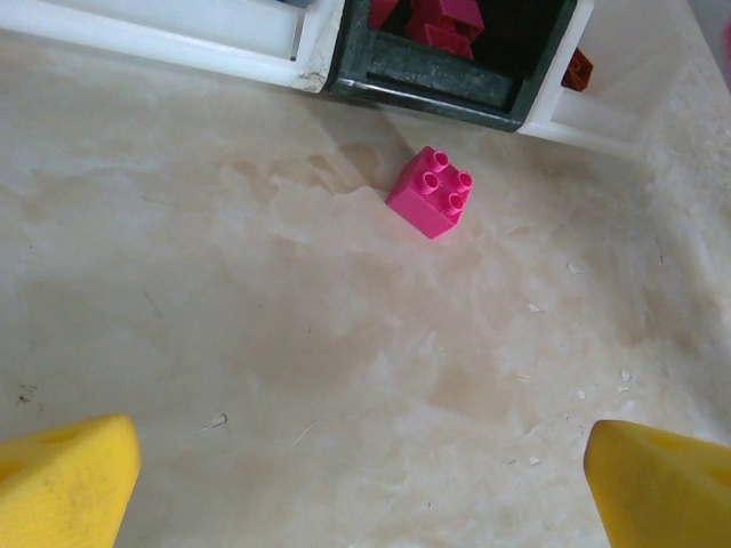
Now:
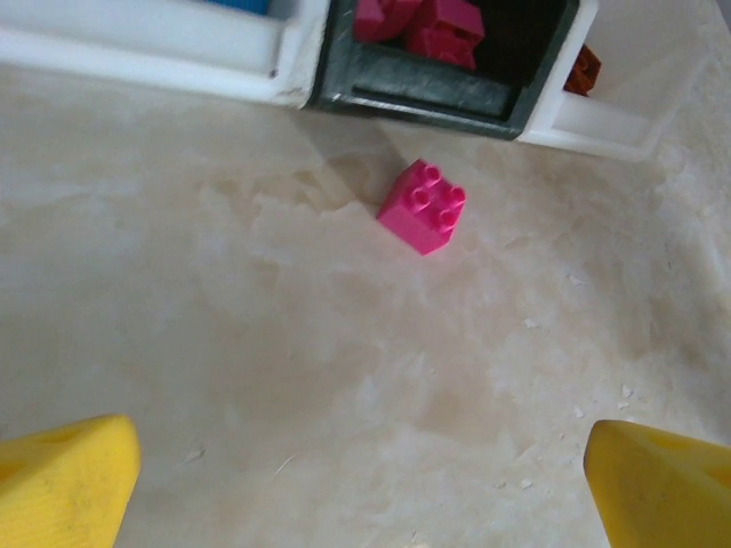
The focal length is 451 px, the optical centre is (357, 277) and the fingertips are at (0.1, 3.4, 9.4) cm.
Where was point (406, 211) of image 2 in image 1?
[416, 194]
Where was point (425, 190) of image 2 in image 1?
[434, 174]
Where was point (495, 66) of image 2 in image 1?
[495, 62]
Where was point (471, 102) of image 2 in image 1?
[476, 93]
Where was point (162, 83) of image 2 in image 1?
[189, 61]
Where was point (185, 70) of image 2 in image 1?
[211, 49]
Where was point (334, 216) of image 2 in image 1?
[346, 198]
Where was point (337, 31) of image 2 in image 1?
[354, 19]
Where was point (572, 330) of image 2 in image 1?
[573, 316]
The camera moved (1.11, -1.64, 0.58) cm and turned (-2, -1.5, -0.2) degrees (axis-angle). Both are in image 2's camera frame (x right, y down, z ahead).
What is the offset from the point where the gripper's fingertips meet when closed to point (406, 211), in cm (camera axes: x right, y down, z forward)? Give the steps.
Match in image 1: (416, 194)
Lens distortion: small
With the camera's turn undone = (416, 194) rotated by (2, 1.5, 0.2) degrees = (429, 177)
Parallax in y = 177 - 211 = -34 px
Pixels from centre = 177 - 277 = -100 px
Depth = (focal length · move down - pixels from centre · move ahead) / parallax = (451 · (-1.64) - (-100) · 0.58) / (-34) = (-739.64 - (-58)) / (-34) = -681.64 / (-34) = 20.0 cm
Right of the camera = (x - centre x) · depth / focal length = (406 - 357) · 20.0 / 451 = 2.2 cm
Down from the camera = (y - centre y) · depth / focal length = (211 - 277) · 20.0 / 451 = -2.9 cm
Offset = (right, down, depth) - fingertips = (2.2, -2.9, 20.0) - (0.1, 3.4, 9.4) = (2.1, -6.3, 10.6) cm
Between the fingers? no
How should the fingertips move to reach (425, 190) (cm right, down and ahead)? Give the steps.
Match in image 1: (434, 174)
Lens distortion: small
With the camera's turn undone = (434, 174) rotated by (2, 1.5, 0.2) degrees = (447, 157)
Parallax in y = 157 - 190 = -33 px
Pixels from centre = 157 - 277 = -120 px
Depth = (focal length · move down - pixels from centre · move ahead) / parallax = (451 · (-1.64) - (-120) · 0.58) / (-33) = (-739.64 - (-69.6)) / (-33) = -670.04 / (-33) = 20.3 cm
Right of the camera = (x - centre x) · depth / focal length = (425 - 357) · 20.3 / 451 = 3.1 cm
Down from the camera = (y - centre y) · depth / focal length = (190 - 277) · 20.3 / 451 = -3.9 cm
Offset = (right, down, depth) - fingertips = (3.1, -3.9, 20.3) - (0.1, 3.4, 9.4) = (3.0, -7.3, 10.9) cm
Between the fingers? no
